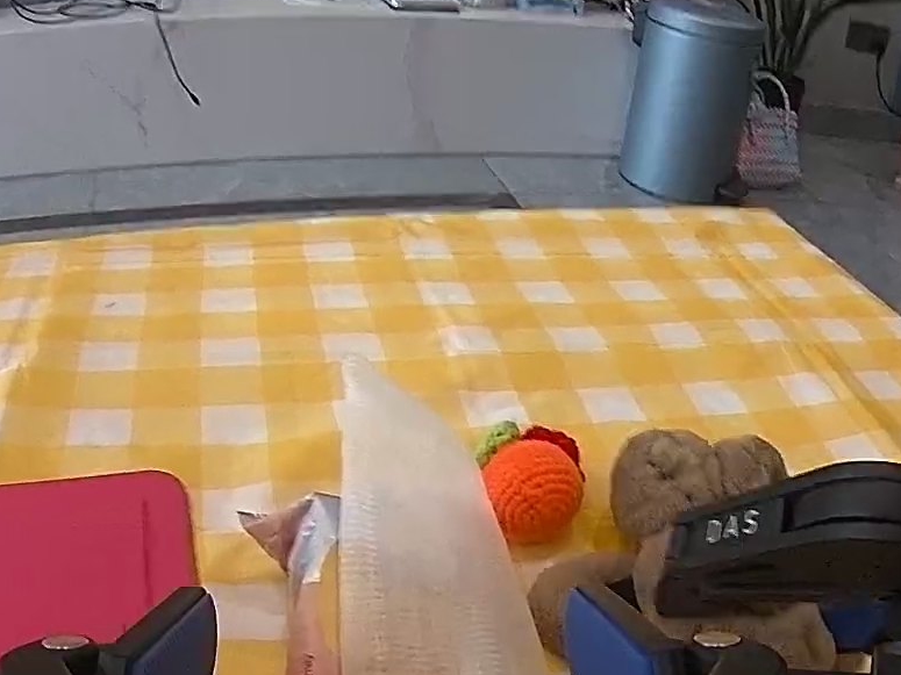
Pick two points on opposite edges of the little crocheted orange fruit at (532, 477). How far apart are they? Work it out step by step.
Physical span ≈ 4.1 cm
Endpoints: (519, 439), (554, 537)
Span in the image = √((554 − 519)² + (537 − 439)²) = 104 px
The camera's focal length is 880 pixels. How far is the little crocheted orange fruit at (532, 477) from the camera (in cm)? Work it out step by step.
Distance = focal length × physical span ÷ span in the image = 880 × 4.1 ÷ 104 = 34.7 cm
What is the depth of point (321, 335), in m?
0.443
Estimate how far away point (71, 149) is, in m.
1.494
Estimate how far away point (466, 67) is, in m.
1.573
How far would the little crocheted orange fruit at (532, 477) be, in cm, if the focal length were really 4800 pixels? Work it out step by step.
Distance = focal length × physical span ÷ span in the image = 4800 × 4.1 ÷ 104 = 189.2 cm
